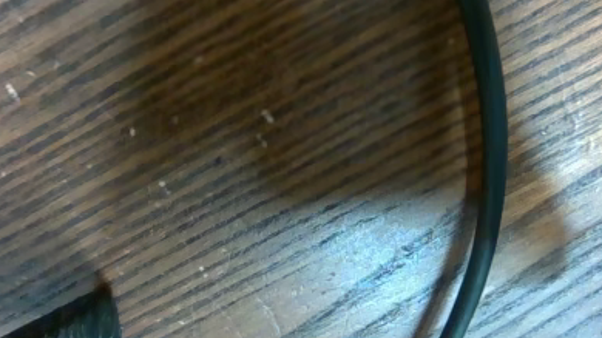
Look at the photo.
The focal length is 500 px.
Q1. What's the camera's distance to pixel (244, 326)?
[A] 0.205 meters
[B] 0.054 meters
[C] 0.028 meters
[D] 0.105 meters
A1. [D] 0.105 meters

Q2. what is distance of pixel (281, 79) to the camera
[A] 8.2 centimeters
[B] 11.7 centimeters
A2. [A] 8.2 centimeters

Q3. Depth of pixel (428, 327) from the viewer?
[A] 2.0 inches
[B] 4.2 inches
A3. [B] 4.2 inches

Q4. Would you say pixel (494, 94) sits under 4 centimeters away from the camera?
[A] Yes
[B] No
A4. [B] No

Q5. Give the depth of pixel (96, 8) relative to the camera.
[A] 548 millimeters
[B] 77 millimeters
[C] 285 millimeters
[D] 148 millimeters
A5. [B] 77 millimeters

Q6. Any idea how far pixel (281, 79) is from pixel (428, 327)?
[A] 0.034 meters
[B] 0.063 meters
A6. [B] 0.063 meters

